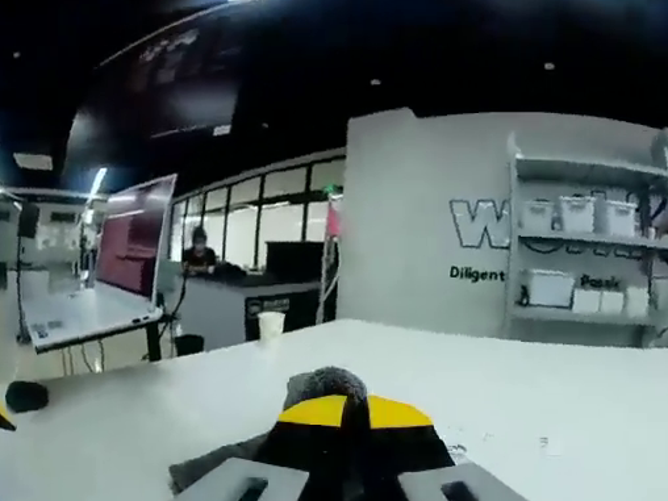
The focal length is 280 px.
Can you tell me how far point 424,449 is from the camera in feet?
0.209

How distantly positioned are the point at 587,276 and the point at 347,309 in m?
2.428

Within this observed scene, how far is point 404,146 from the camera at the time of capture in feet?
8.831

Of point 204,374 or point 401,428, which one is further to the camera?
point 204,374

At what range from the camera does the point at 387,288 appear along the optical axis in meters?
2.696

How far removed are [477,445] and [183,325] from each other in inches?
111.68

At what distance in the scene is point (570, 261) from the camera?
70.57 inches

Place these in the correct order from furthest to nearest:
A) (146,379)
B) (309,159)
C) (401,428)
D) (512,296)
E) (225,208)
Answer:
(225,208)
(309,159)
(512,296)
(146,379)
(401,428)

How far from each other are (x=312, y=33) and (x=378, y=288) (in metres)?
2.406

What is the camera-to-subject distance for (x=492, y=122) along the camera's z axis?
223.8cm

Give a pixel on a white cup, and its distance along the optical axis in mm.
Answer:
[271,326], 684 mm

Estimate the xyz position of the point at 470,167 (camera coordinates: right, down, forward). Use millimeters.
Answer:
(1289, -815, 2364)

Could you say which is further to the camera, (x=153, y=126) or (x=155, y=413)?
(x=153, y=126)

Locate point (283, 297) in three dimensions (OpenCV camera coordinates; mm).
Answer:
(-456, 422, 2454)

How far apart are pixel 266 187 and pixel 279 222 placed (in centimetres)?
73.9

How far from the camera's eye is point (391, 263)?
269.8 cm

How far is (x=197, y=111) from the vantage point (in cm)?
39.1

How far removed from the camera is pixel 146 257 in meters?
0.423
